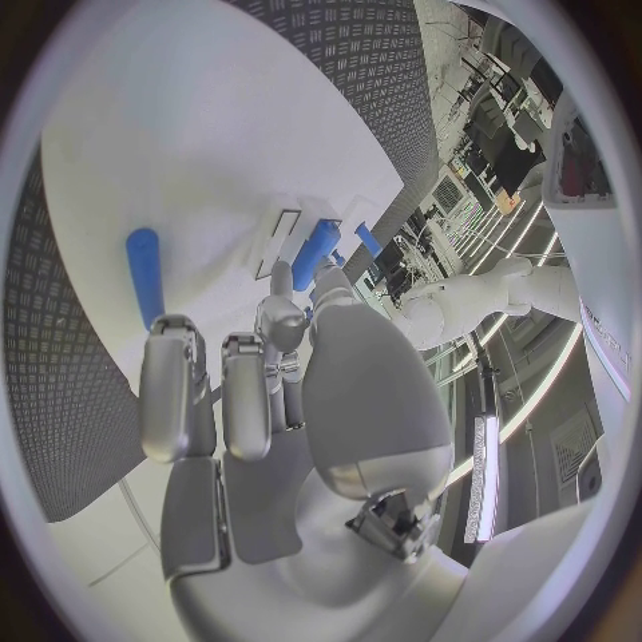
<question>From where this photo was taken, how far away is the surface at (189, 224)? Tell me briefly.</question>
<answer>From the viewpoint of this photo, the surface at (189, 224) is 73 mm away.</answer>
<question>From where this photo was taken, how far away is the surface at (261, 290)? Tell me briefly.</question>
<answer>From the viewpoint of this photo, the surface at (261, 290) is 184 mm away.</answer>
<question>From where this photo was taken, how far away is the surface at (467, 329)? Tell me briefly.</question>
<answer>From the viewpoint of this photo, the surface at (467, 329) is 311 mm away.</answer>
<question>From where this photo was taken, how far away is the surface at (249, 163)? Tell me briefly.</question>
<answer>From the viewpoint of this photo, the surface at (249, 163) is 74 mm away.</answer>
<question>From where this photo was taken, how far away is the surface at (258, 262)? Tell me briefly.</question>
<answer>From the viewpoint of this photo, the surface at (258, 262) is 130 mm away.</answer>
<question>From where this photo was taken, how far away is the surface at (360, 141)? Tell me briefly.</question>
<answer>From the viewpoint of this photo, the surface at (360, 141) is 114 mm away.</answer>
